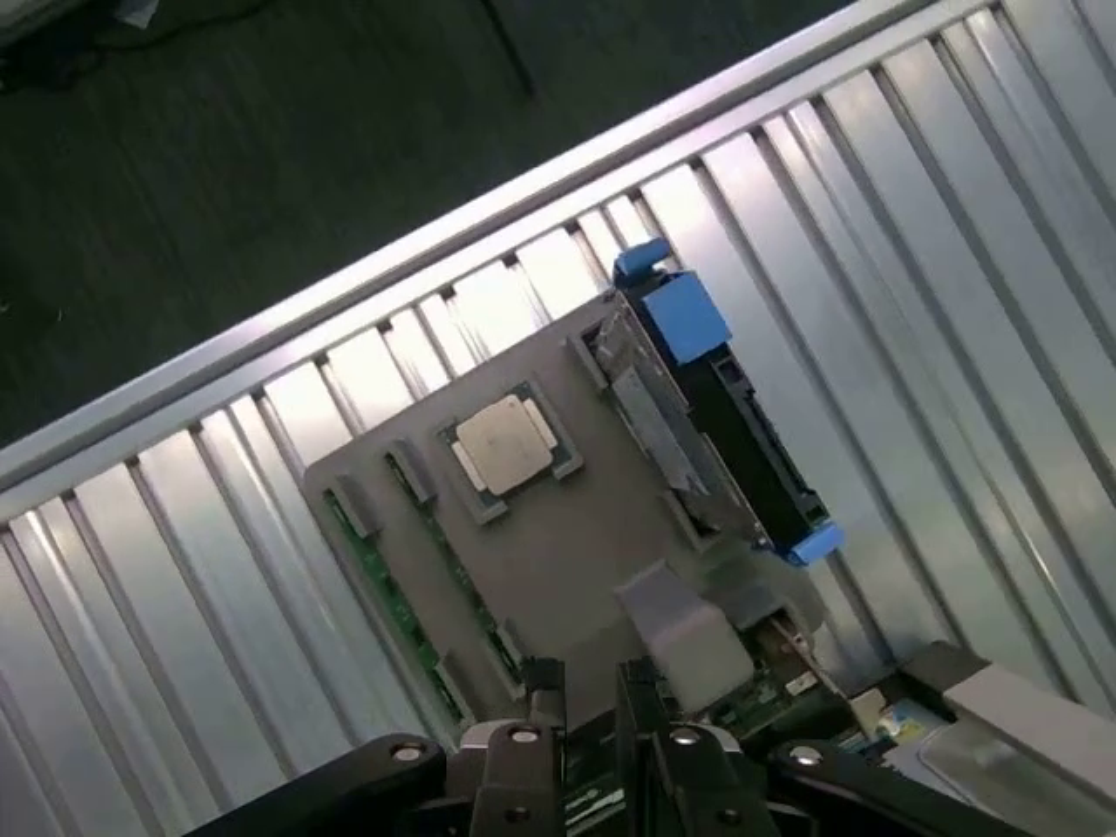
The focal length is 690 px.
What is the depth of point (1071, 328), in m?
0.389
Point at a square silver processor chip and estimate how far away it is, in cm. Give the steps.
Location: (506, 443)
Edges: (466, 469), (544, 420)
Apparent size = sqrt((544 - 466)**2 + (469 - 420)**2) = 92 px
Real size ~ 4.8 cm
Distance from the camera = focal length * real size / apparent size = 690 * 4.8 / 92 = 36.0 cm
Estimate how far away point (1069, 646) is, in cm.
38.1
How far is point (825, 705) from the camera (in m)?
0.301
